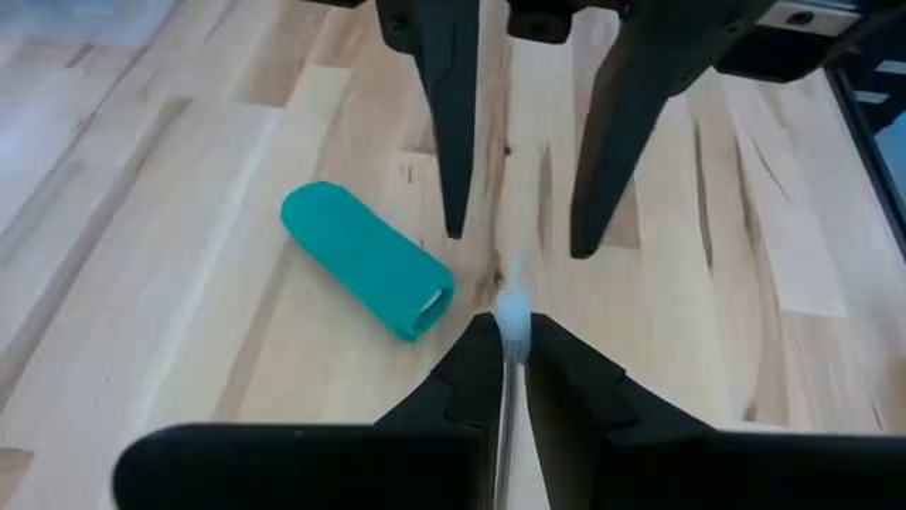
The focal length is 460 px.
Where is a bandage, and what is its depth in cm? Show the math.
Position in the image: (365, 258)
Edge pixels: (300, 187), (439, 319)
Size in pixels = √((439 - 300)² + (319 - 187)²) = 192 px
Real size ≈ 11.4 cm
Distance from the camera = focal length · real size / size in pixels = 460 · 11.4 / 192 = 27.3 cm
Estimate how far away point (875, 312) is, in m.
0.293
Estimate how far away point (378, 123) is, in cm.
34.6
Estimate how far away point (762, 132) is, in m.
0.371
